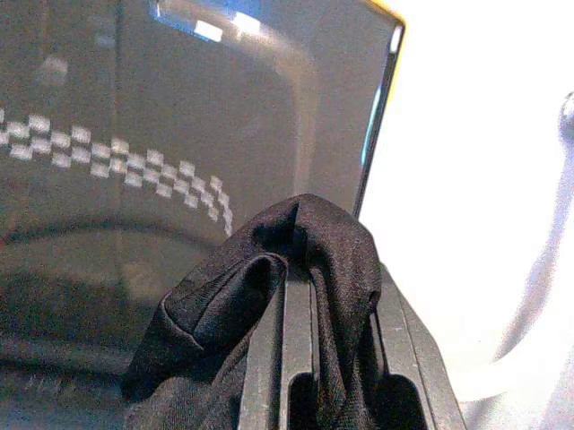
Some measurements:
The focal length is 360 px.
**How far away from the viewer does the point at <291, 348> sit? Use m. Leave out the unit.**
0.070

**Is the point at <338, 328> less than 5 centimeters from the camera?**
No.

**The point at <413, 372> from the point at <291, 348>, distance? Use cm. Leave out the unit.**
2.3

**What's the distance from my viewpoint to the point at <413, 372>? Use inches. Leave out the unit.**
2.6

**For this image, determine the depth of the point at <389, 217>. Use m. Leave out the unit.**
0.359

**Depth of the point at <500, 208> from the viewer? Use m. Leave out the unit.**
0.359

